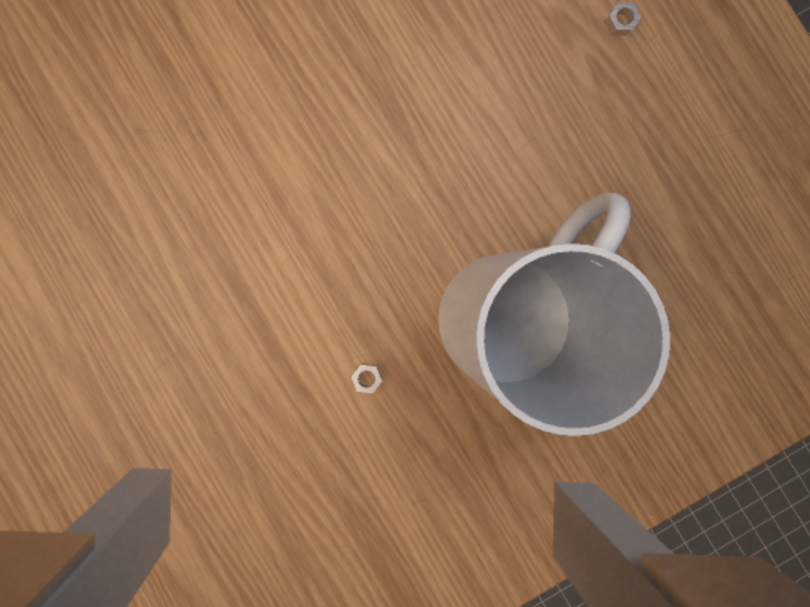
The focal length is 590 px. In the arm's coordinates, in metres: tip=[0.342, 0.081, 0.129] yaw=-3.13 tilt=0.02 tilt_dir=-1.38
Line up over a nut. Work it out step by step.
Nut: at (370, 386)
Where the gripper would land: (356, 370)
Offset right in the picture: about 0.009 m
Offset up in the picture: about -0.010 m
Picture right, in the arm's axes = (cos(yaw), sin(yaw)) = (cos(-3.13), sin(-3.13)) = (-1.000, -0.012)
Picture up, in the arm's axes = (-sin(yaw), cos(yaw)) = (0.012, -1.000)
Move = offset right * picture right + offset up * picture up = 0.009 * (-1.000, -0.012) + (-0.010) * (0.012, -1.000) = (-0.009, 0.010) m
Goal = tip + move = (0.342, 0.081) + (-0.009, 0.010) = (0.333, 0.091) m
Length of the move = sqrt((-0.009)^2 + 0.010^2) = 0.013 m
Lined up to begin with (within 0.02 m)? 0.013 < 0.02, so yes
